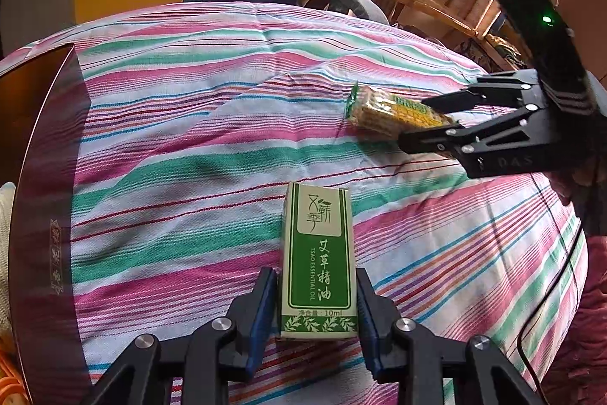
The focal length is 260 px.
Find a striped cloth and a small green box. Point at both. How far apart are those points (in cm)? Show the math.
Striped cloth: pixel (219, 103), depth: about 16.7 cm
Small green box: pixel (317, 302), depth: about 10.0 cm
Gap in the image plane: about 13.1 cm
Depth gap = 16.7 - 10.0 = 6.7 cm
Straight-line distance = sqrt(gap in the image plane^2 + depth gap^2) = sqrt(13.1^2 + 6.7^2) = 14.7 cm
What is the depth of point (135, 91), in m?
0.15
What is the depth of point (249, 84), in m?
0.18
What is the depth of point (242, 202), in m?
0.14
